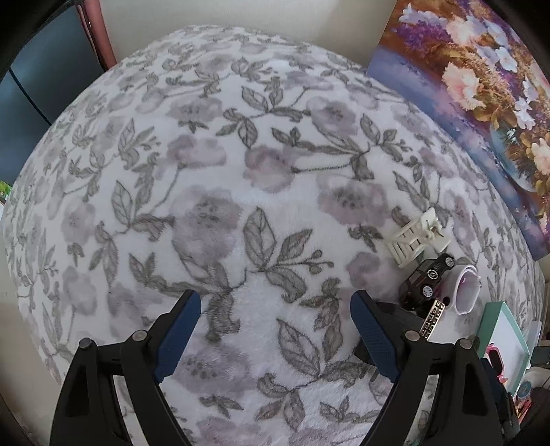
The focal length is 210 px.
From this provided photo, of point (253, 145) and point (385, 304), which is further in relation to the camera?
point (253, 145)

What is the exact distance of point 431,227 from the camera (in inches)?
5.55

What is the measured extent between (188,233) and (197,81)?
0.755 ft

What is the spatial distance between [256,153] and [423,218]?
0.162m

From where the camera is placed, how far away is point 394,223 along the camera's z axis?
18.4 cm

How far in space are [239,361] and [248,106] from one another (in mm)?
262

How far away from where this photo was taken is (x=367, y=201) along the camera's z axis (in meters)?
0.188

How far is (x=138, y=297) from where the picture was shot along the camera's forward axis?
0.495 feet

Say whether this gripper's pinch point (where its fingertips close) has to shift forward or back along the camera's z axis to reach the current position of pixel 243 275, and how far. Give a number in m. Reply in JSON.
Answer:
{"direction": "forward", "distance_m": 0.033}

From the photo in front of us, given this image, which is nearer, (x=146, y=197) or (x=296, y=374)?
(x=296, y=374)

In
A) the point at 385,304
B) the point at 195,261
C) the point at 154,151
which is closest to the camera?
the point at 385,304

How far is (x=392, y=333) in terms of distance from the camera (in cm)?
7.1

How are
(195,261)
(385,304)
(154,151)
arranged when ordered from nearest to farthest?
(385,304)
(195,261)
(154,151)

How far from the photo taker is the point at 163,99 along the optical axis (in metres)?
0.216

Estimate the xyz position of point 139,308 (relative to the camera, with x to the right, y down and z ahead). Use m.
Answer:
(-0.118, 0.063, 0.149)

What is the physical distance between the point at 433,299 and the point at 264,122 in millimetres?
242

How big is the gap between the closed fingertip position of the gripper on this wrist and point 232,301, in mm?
45

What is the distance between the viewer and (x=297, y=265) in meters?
0.168

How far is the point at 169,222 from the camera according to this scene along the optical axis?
171mm

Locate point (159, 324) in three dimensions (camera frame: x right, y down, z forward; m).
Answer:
(-0.050, 0.039, 0.076)

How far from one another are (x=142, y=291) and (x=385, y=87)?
1.431ft

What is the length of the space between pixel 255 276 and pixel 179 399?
135mm

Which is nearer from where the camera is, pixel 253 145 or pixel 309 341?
pixel 309 341

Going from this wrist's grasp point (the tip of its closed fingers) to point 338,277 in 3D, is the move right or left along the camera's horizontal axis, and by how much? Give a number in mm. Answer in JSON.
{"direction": "right", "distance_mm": 53}

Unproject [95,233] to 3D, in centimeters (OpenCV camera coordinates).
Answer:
(-18.8, -0.3, 16.2)

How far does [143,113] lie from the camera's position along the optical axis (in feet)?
0.681

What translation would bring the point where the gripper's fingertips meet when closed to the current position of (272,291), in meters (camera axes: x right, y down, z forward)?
(-0.001, 0.009, 0.031)
